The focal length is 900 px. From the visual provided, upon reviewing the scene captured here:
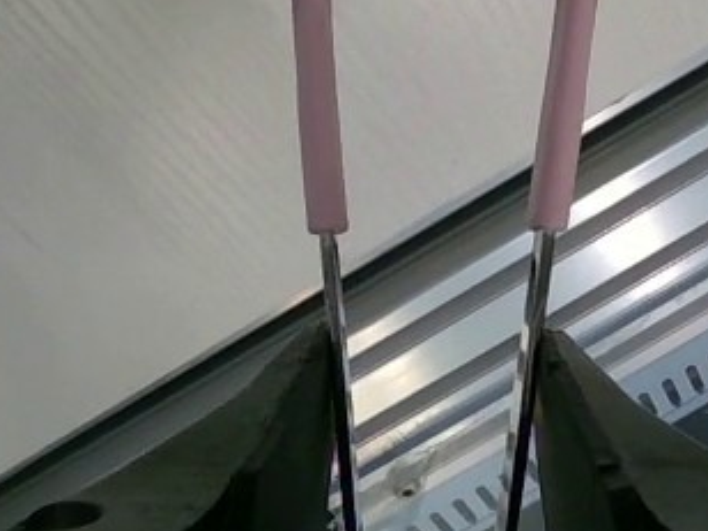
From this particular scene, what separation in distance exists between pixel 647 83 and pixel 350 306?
0.399ft

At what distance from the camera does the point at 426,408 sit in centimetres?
33.7

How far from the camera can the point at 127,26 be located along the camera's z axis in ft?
0.777

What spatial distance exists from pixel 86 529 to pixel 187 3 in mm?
191

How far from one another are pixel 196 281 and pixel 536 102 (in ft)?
0.392

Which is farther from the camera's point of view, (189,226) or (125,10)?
(189,226)

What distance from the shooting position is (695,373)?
0.355 m

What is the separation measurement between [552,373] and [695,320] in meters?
0.244

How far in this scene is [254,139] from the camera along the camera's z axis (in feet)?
0.858

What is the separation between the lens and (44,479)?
1.058 ft

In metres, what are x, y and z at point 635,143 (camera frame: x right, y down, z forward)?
(0.093, -0.040, 0.288)

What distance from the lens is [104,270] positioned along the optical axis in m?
0.278

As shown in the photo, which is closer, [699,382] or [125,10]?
[125,10]

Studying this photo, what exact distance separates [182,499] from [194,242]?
20.4 cm

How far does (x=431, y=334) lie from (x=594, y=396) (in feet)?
0.698

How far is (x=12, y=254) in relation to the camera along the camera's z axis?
0.269 metres

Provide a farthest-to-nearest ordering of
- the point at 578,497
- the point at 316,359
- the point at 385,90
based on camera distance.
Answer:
the point at 385,90 → the point at 316,359 → the point at 578,497

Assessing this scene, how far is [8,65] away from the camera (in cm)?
23.7

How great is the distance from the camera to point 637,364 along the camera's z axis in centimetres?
34.5

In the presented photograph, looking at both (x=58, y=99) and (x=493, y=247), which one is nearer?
(x=58, y=99)

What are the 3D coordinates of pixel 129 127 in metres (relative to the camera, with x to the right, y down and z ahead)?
(-0.061, -0.038, 0.253)

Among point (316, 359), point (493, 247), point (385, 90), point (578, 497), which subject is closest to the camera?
point (578, 497)

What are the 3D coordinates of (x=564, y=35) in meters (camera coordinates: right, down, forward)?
(0.028, -0.031, 0.116)
